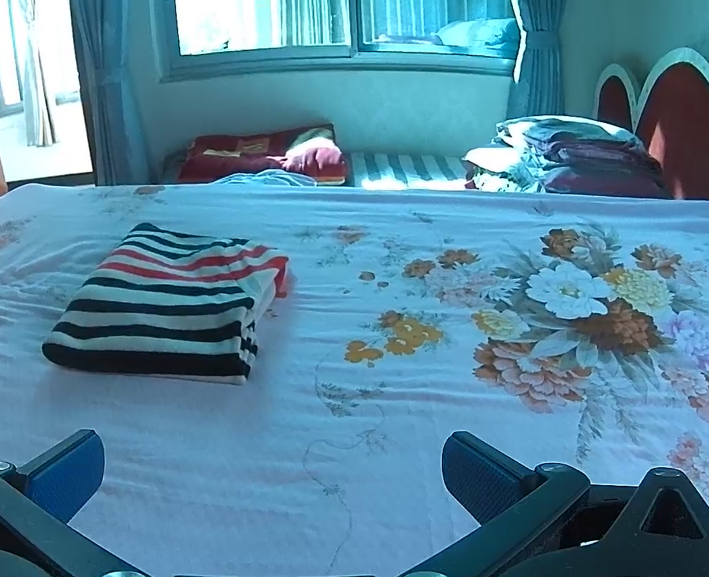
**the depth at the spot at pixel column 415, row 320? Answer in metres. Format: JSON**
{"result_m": 0.587}

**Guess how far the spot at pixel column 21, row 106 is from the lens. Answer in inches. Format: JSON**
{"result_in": 138.6}

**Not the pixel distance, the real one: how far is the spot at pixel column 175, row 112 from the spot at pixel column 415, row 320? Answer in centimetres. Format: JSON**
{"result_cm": 199.7}

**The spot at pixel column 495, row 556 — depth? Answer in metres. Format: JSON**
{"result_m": 0.063}

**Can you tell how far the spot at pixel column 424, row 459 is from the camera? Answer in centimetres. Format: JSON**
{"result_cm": 40.2}

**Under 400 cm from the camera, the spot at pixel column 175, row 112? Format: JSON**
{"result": true}

